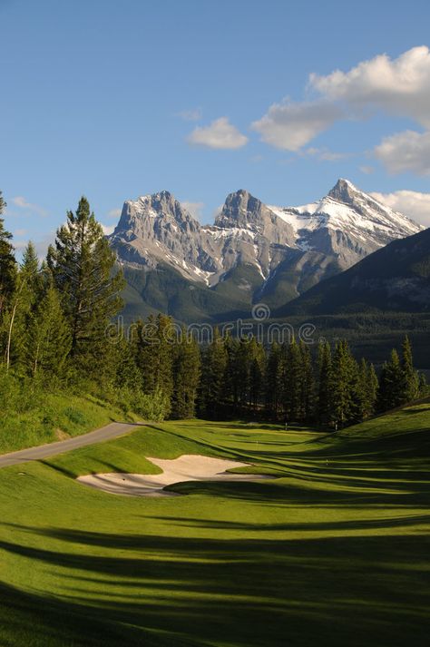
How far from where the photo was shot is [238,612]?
11.2 m

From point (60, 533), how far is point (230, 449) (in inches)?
1506

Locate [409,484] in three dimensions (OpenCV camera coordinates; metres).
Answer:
(11.46, 9.46, 34.94)

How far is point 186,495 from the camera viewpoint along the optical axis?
30.0 metres

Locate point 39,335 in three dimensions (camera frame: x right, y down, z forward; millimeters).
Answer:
(-14277, 959, 48250)

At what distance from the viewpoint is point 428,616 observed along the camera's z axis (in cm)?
1070

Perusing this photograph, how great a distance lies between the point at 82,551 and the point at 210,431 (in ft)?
208

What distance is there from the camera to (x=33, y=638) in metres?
8.09

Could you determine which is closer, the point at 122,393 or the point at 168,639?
the point at 168,639

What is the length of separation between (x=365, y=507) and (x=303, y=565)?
1177 cm

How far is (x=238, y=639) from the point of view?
32.4 feet

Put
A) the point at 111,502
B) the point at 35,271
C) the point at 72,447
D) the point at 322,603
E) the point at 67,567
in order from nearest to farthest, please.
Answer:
the point at 322,603 < the point at 67,567 < the point at 111,502 < the point at 72,447 < the point at 35,271

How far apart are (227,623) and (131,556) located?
230 inches

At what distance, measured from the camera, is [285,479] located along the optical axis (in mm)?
34094

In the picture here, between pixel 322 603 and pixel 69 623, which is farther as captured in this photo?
pixel 322 603

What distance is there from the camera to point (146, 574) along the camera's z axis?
1405cm

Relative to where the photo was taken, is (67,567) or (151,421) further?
(151,421)

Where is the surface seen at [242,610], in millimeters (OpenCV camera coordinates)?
(528, 5474, 11328)

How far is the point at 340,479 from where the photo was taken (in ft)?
123

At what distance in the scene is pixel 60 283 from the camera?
5909 cm

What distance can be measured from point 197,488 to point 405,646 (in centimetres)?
2308

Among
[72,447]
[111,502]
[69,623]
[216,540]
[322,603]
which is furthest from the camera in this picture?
[72,447]

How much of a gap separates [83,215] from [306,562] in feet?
158
